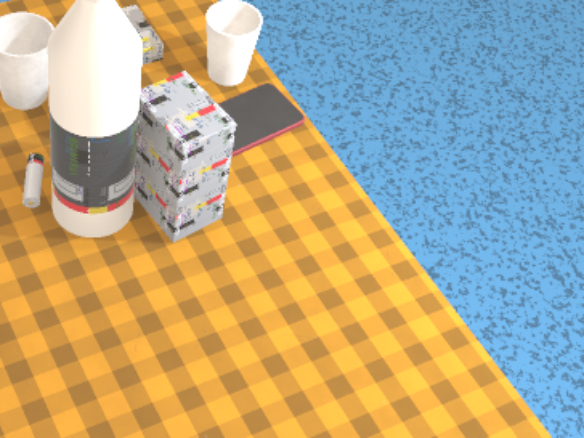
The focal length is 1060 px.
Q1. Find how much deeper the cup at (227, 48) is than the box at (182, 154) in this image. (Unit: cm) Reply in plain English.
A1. The depth gap between the box at (182, 154) and the farther cup at (227, 48) is 21.5cm.

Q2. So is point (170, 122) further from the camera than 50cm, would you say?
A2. Yes.

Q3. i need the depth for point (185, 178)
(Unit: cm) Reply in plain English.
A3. The camera's distance to point (185, 178) comes out to 105.2cm.

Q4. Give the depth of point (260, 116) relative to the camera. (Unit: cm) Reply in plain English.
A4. The depth of point (260, 116) is 125.4cm.

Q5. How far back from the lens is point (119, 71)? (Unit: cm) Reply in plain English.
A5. The range from the camera to point (119, 71) is 94.3cm.

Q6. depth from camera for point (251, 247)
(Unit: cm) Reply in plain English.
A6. Looking through the camera, point (251, 247) is about 113.7cm away.

